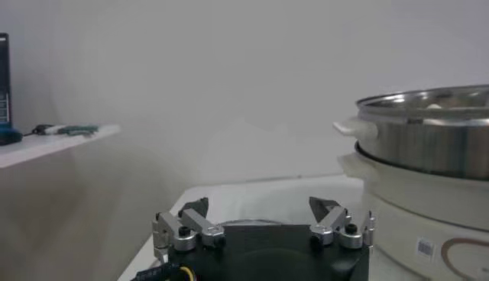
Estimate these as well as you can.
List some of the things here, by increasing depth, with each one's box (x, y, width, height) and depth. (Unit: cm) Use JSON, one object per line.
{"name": "stainless steel steamer pot", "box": [334, 85, 155, 96], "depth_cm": 25.8}
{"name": "white electric cooker", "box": [334, 86, 155, 194], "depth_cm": 28.0}
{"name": "black computer mouse", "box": [0, 128, 23, 18], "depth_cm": 45.2}

